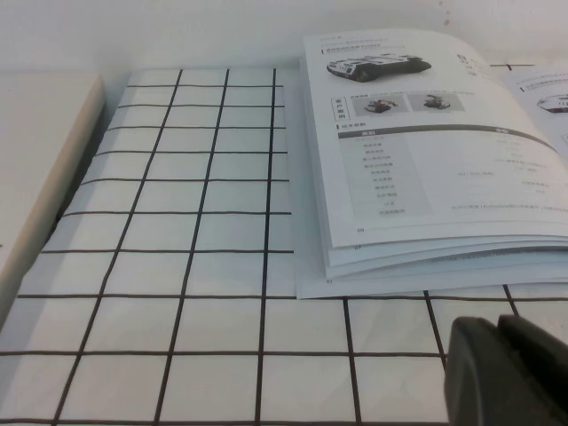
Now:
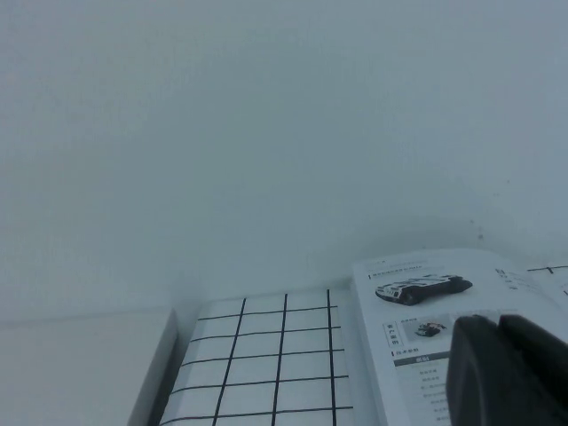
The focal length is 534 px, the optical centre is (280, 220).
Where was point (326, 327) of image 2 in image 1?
[269, 106]
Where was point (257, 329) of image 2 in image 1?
[194, 102]
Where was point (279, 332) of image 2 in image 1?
[217, 106]
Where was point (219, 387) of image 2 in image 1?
[149, 153]
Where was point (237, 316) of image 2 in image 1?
[172, 87]
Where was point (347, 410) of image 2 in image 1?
[283, 182]
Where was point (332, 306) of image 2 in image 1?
[277, 86]
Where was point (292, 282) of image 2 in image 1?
[235, 56]
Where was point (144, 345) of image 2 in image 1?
[64, 108]
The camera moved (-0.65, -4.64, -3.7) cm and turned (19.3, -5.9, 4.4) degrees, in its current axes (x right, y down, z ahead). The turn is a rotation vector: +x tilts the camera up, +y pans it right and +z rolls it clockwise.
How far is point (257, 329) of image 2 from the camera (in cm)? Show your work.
Same point in image 1: (194, 102)
Lens distortion: small
With the camera's turn undone = (194, 102) rotated by (-19.3, 5.9, -4.4) degrees = (249, 289)
Parallax in y = 289 - 329 = -40 px
Pixels from centre = 289 - 220 = 69 px
Depth = (focal length * move down - pixels from centre * move ahead) / parallax = (534 * (-4.64) - 69 * (-3.7)) / (-40) = (-2477.76 - (-255.3)) / (-40) = -2222.46 / (-40) = 55.6 cm
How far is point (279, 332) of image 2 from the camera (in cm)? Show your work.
Same point in image 1: (217, 106)
Lens distortion: small
With the camera's turn undone = (217, 106) rotated by (-19.3, 5.9, -4.4) degrees = (272, 291)
Parallax in y = 291 - 332 = -41 px
Pixels from centre = 291 - 220 = 71 px
Depth = (focal length * move down - pixels from centre * move ahead) / parallax = (534 * (-4.64) - 71 * (-3.7)) / (-41) = (-2477.76 - (-262.7)) / (-41) = -2215.06 / (-41) = 54.0 cm
